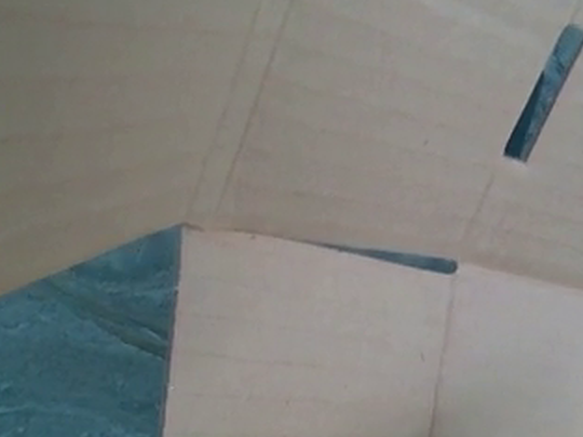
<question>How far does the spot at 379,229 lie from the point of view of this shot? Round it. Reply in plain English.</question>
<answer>The spot at 379,229 lies at roughly 4 inches from the camera.</answer>
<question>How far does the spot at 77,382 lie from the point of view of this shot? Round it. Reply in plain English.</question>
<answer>The spot at 77,382 lies at roughly 8 inches from the camera.</answer>
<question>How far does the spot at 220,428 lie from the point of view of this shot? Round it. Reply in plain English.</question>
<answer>The spot at 220,428 lies at roughly 3 inches from the camera.</answer>
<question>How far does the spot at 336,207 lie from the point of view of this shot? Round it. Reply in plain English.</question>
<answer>The spot at 336,207 lies at roughly 4 inches from the camera.</answer>
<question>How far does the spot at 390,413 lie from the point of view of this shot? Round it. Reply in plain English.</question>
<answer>The spot at 390,413 lies at roughly 4 inches from the camera.</answer>
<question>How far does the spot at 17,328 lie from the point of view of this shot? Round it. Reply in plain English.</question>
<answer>The spot at 17,328 lies at roughly 8 inches from the camera.</answer>
